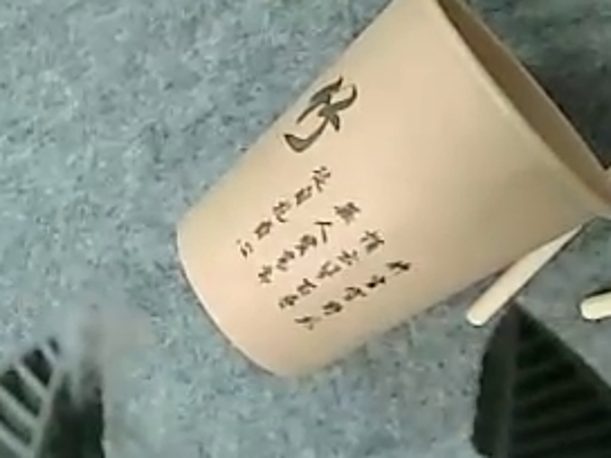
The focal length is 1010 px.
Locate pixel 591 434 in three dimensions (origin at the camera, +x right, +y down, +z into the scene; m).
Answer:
(0.027, 0.020, 0.104)

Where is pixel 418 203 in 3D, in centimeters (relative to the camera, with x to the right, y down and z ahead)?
(2.4, -0.6, 22.2)

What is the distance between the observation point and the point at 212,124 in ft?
1.040

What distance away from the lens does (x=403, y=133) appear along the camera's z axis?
219 mm

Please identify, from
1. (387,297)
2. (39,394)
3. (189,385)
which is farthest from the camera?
(189,385)

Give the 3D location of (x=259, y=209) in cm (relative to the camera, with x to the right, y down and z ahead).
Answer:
(-1.1, -0.4, 24.0)

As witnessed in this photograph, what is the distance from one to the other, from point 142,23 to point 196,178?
0.062 metres

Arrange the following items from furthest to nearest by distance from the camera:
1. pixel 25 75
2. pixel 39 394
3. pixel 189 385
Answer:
pixel 25 75 → pixel 189 385 → pixel 39 394

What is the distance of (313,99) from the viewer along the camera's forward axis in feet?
0.791

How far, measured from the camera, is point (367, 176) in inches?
8.84

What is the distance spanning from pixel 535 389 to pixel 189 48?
238mm

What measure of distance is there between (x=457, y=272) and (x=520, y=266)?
0.125ft

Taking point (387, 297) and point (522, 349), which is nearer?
point (522, 349)

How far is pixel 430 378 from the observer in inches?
10.88

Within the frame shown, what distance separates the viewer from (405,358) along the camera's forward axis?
280 mm

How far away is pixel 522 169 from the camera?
8.37 inches

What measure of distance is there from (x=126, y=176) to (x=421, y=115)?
0.137 metres

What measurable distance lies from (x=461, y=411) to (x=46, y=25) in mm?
197

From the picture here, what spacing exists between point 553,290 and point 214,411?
0.101 m

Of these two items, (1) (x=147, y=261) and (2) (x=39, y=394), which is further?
(1) (x=147, y=261)

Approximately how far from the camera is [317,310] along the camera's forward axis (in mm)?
240

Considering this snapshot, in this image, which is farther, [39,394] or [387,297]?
[387,297]

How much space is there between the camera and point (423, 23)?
219 millimetres
